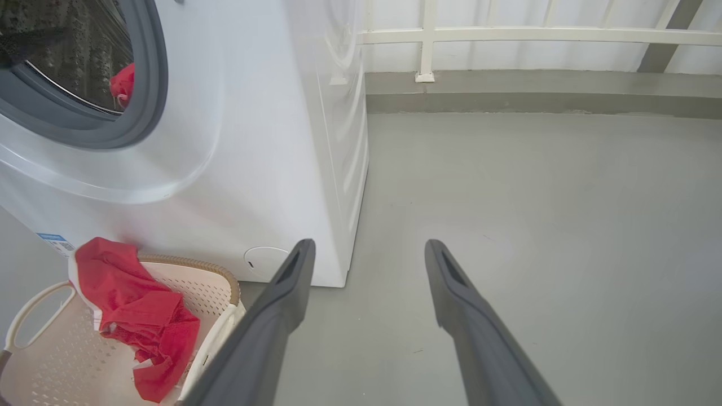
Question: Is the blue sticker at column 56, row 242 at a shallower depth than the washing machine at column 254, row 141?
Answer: no

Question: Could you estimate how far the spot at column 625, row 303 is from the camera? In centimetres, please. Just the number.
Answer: 45.3

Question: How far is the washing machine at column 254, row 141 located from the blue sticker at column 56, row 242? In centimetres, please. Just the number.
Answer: 51.7

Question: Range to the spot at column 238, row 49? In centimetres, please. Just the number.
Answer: 23.4

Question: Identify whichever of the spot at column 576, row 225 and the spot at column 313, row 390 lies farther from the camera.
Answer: spot at column 576, row 225

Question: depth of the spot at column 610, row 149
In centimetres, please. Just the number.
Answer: 77.1

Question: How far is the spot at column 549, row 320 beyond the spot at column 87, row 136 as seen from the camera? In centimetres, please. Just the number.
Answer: 10.6

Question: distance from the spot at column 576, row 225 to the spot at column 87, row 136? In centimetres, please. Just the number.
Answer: 85.8

